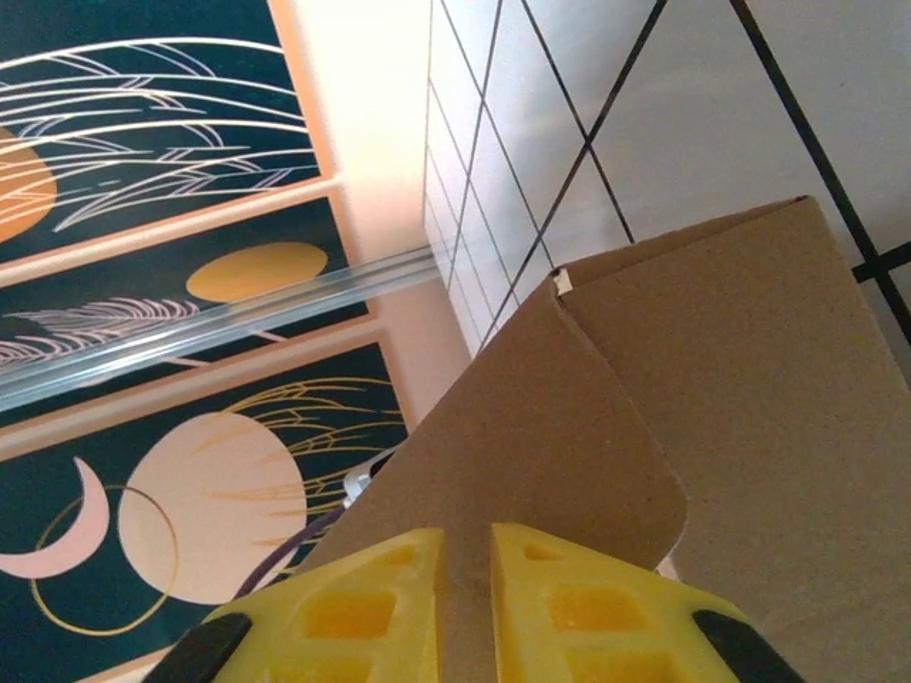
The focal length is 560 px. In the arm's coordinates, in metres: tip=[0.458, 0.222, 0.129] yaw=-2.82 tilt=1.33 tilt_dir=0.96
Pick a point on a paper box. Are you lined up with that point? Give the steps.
Paper box: pixel (740, 370)
Where the gripper would land if it went straight down: (629, 500)
Gap right in the image ≈ -0.017 m (measured parallel to the ground, though from here the point appears right of the landing spot)
Gap up in the image ≈ 0.000 m
Image right, in the arm's axes = (cos(yaw), sin(yaw)) = (cos(-2.82), sin(-2.82)) = (-0.949, -0.316)
Image up, in the arm's axes = (-sin(yaw), cos(yaw)) = (0.316, -0.949)
Move = gap right × image right + gap up × image up = -0.017 × (-0.949, -0.316) + 0.000 × (0.316, -0.949) = (0.016, 0.005) m
Target = tip + move = (0.458, 0.222) + (0.016, 0.005) = (0.474, 0.227) m
Distance to move = √(0.016² + 0.005²) = 0.017 m
Lined up (within 0.02 m)? 0.017 < 0.02, so yes
